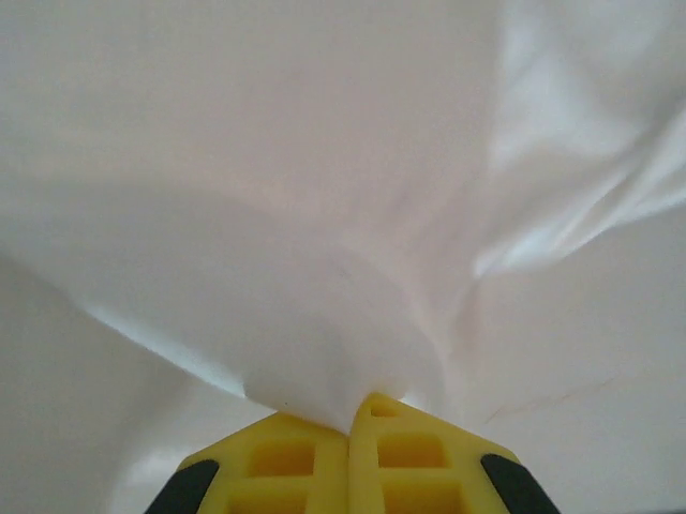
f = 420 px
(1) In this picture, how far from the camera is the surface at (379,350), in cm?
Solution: 21.9cm
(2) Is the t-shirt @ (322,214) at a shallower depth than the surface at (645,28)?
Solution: yes
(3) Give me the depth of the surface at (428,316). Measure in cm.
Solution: 22.9cm
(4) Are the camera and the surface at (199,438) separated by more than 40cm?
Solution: no
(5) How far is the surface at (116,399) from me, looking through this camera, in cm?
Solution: 18.7cm
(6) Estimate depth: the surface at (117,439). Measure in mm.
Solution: 186mm
